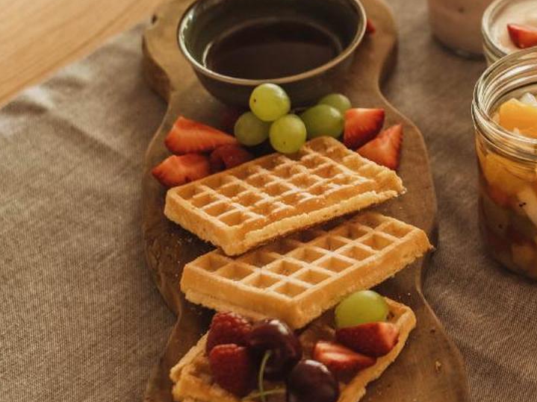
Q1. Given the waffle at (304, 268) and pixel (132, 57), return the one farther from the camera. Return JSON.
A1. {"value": "pixel (132, 57)"}

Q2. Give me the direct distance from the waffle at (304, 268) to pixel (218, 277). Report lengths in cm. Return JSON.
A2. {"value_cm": 4.1}

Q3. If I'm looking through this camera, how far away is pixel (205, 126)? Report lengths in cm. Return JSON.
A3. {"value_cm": 119.9}

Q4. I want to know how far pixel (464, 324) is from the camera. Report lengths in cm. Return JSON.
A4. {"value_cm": 112.4}

